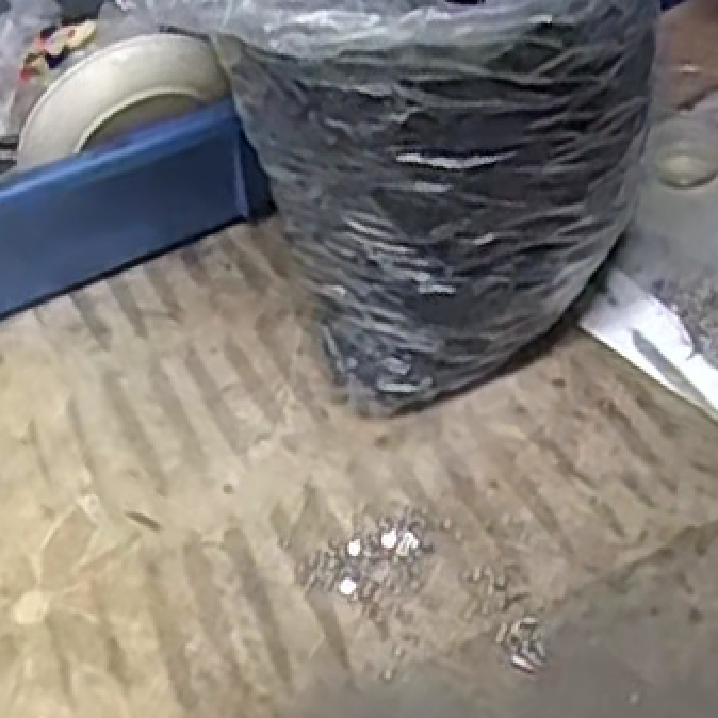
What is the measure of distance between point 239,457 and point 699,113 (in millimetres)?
322

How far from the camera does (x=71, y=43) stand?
32.26 inches

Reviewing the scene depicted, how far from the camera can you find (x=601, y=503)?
52.7 centimetres

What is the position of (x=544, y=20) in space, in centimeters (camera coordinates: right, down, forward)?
(6.7, -12.2, 47.0)

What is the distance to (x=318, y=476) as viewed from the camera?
1.827ft

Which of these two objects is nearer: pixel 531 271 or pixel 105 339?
pixel 531 271

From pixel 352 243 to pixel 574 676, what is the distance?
194 millimetres

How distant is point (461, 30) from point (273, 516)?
206 mm

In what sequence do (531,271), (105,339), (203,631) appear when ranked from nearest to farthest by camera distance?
1. (203,631)
2. (531,271)
3. (105,339)

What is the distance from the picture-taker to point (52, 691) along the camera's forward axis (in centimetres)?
48.9

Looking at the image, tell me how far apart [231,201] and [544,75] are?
0.24 meters

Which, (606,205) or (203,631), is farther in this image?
(606,205)

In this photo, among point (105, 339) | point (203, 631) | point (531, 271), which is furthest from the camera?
point (105, 339)

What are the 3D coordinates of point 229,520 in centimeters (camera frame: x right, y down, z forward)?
(-5.2, 6.5, 54.2)

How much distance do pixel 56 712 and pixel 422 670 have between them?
130 millimetres

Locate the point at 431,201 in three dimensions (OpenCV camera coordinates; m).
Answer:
(0.029, -0.063, 0.527)

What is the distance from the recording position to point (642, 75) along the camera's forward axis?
0.54 m

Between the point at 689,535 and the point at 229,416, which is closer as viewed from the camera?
the point at 689,535

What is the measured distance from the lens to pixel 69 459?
58.1 centimetres

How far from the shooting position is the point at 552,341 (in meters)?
0.60

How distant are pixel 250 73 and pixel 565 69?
0.433 feet

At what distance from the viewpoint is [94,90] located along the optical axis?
24.06 inches

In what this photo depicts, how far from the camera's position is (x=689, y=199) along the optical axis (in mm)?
675
